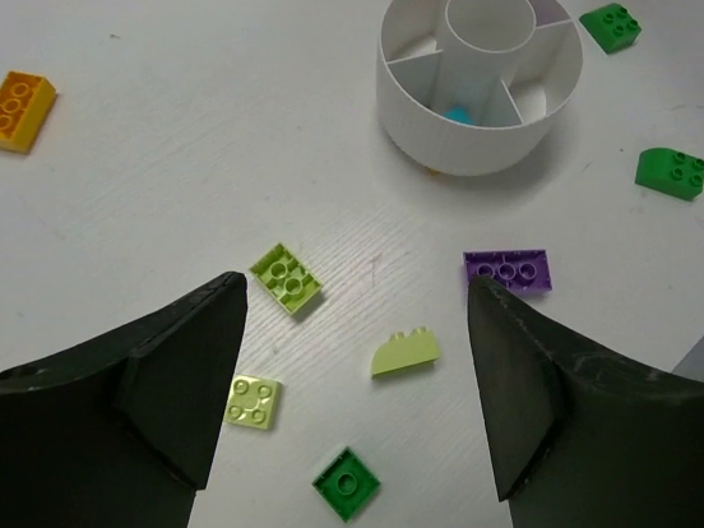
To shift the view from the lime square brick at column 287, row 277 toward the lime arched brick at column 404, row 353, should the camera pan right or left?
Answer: Right.
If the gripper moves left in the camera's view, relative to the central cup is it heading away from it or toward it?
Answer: Away from it.
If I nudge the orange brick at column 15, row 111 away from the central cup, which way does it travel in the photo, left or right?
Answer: Left.
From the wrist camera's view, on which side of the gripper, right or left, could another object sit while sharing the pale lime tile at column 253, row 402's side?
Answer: Left.
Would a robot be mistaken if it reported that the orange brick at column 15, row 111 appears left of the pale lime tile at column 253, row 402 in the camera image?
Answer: No.
